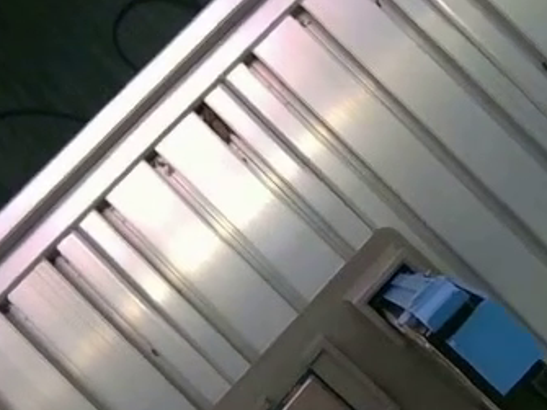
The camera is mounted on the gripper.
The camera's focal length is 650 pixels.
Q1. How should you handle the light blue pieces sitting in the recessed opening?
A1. Grip them gently and lift them straight out so they don't catch on the edges of the opening.

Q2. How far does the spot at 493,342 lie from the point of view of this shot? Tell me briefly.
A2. Close to 0.207m.

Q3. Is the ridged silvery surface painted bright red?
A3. No, it's silvery grey.

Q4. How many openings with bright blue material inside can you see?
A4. One

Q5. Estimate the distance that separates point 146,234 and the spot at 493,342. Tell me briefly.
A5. approx 0.227m

